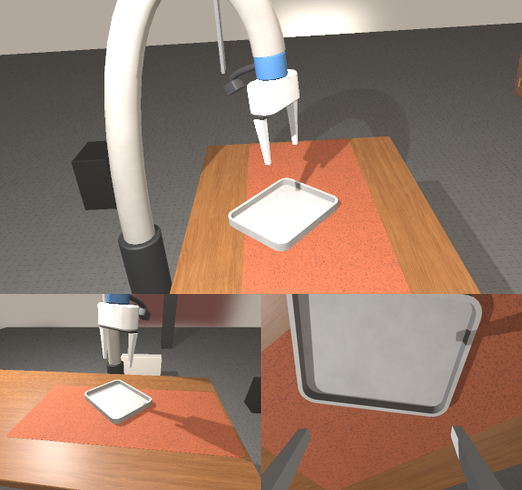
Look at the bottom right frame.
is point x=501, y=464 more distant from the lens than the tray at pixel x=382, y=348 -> Yes
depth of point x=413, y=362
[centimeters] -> Approximately 29.1 cm.
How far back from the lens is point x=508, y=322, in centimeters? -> About 26.1 cm from the camera.
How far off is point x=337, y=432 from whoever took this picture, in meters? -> That's 0.373 m.
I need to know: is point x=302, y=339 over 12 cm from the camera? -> Yes
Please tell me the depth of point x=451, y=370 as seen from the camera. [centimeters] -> It's about 29.7 cm away.
